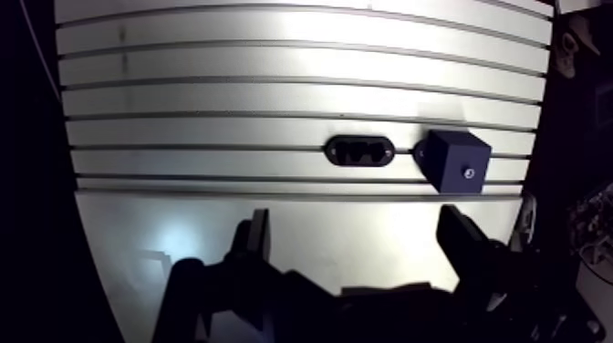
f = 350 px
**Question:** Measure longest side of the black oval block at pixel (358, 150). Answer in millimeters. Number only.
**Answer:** 108

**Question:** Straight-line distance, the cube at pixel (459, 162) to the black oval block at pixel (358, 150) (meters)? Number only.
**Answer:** 0.145

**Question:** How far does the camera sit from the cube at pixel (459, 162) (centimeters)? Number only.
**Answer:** 44.9

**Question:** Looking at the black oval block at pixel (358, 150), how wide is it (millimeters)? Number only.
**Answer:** 45

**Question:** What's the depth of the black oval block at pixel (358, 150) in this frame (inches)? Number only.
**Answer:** 19.4

